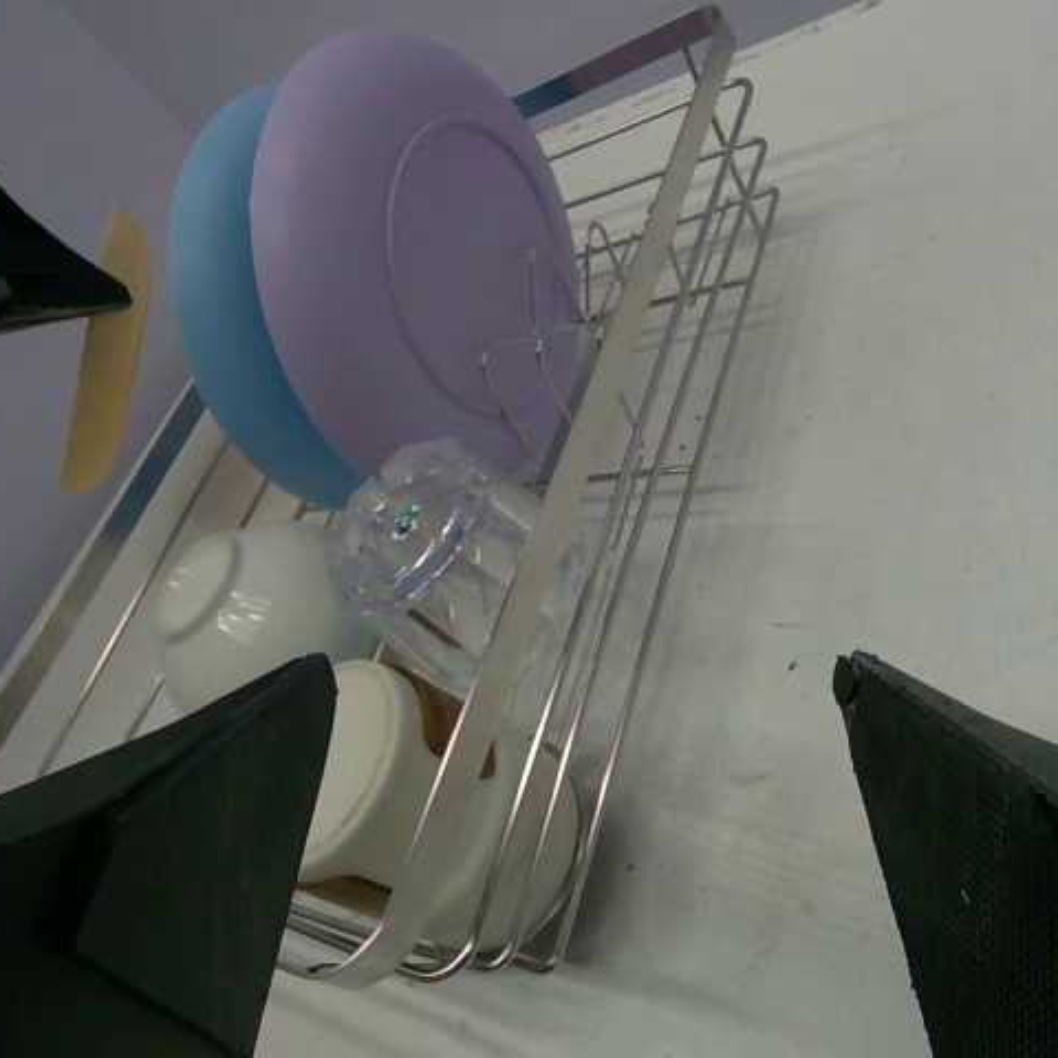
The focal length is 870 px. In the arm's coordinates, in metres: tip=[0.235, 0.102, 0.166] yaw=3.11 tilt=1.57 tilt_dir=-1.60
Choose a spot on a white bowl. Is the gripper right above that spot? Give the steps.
White bowl: pixel (250, 605)
Where the gripper would land: (889, 890)
Error right in the picture ~ -0.223 m
Error up in the picture ~ 0.138 m
Picture right, in the arm's axes = (cos(yaw), sin(yaw)) = (cos(3.11), sin(3.11)) = (-1.000, 0.032)
Picture up, in the arm's axes = (-sin(yaw), cos(yaw)) = (-0.032, -1.000)
Move = error right * picture right + error up * picture up = -0.223 * (-1.000, 0.032) + 0.138 * (-0.032, -1.000) = (0.219, -0.145) m
Target = tip + move = (0.235, 0.102) + (0.219, -0.145) = (0.454, -0.043) m
Length of the move = sqrt(0.219**2 + (-0.145)**2) = 0.263 m
Lined up (within 0.02 m)? 0.263 >= 0.02, so no
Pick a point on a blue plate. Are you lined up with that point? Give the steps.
Blue plate: pixel (234, 364)
Where the gripper would land: (889, 890)
Error right in the picture ~ -0.162 m
Error up in the picture ~ 0.186 m
Picture right, in the arm's axes = (cos(yaw), sin(yaw)) = (cos(3.11), sin(3.11)) = (-1.000, 0.032)
Picture up, in the arm's axes = (-sin(yaw), cos(yaw)) = (-0.032, -1.000)
Move = error right * picture right + error up * picture up = -0.162 * (-1.000, 0.032) + 0.186 * (-0.032, -1.000) = (0.156, -0.191) m
Target = tip + move = (0.235, 0.102) + (0.156, -0.191) = (0.391, -0.089) m
Length of the move = sqrt(0.156**2 + (-0.191)**2) = 0.247 m
Lined up (within 0.02 m)? 0.247 >= 0.02, so no
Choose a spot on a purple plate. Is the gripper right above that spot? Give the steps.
Purple plate: pixel (406, 197)
Where the gripper would land: (889, 890)
Error right in the picture ~ -0.078 m
Error up in the picture ~ 0.226 m
Picture right, in the arm's axes = (cos(yaw), sin(yaw)) = (cos(3.11), sin(3.11)) = (-1.000, 0.032)
Picture up, in the arm's axes = (-sin(yaw), cos(yaw)) = (-0.032, -1.000)
Move = error right * picture right + error up * picture up = -0.078 * (-1.000, 0.032) + 0.226 * (-0.032, -1.000) = (0.071, -0.228) m
Target = tip + move = (0.235, 0.102) + (0.071, -0.228) = (0.306, -0.126) m
Length of the move = sqrt(0.071**2 + (-0.228)**2) = 0.239 m
Lined up (within 0.02 m)? 0.239 >= 0.02, so no
